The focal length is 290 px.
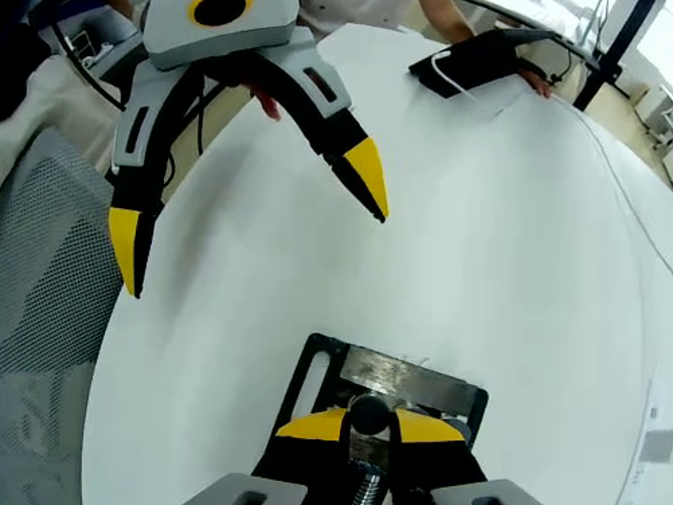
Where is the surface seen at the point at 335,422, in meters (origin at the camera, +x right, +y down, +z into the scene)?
(-0.002, 0.059, 0.086)

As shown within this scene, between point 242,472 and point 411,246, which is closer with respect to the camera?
point 242,472

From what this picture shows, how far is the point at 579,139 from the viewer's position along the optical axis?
0.960 feet

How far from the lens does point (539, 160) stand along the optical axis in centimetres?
26.2

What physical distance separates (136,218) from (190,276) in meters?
0.099

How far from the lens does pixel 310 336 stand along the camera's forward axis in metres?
0.185

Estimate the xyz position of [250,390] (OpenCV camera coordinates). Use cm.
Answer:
(-6.1, 9.3, 17.4)

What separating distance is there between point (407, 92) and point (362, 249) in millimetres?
224

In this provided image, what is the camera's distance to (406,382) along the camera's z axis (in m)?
0.137

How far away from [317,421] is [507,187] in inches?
10.50

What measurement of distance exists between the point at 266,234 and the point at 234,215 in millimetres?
37

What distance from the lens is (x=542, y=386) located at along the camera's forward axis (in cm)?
16.4

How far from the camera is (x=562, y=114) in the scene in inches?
12.41

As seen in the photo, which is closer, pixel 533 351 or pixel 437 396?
pixel 437 396

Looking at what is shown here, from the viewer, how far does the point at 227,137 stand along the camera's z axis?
0.272 m

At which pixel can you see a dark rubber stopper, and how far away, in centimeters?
(371,414), 11.1 centimeters

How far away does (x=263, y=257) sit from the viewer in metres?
0.215

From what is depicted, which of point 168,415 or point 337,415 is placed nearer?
point 337,415
